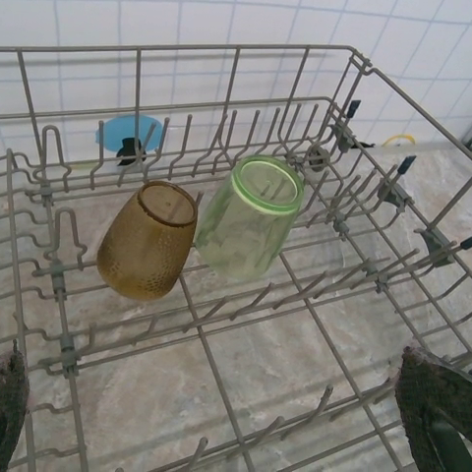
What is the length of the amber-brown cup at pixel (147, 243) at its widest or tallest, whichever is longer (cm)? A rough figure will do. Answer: approximately 10 cm
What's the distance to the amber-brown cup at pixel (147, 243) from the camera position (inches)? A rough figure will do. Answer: approximately 11 in
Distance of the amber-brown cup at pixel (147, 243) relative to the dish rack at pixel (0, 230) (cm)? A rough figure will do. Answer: approximately 22 cm
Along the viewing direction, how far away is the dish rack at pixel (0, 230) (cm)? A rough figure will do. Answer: approximately 41 cm
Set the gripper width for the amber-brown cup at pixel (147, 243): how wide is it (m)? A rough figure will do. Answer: approximately 0.06 m
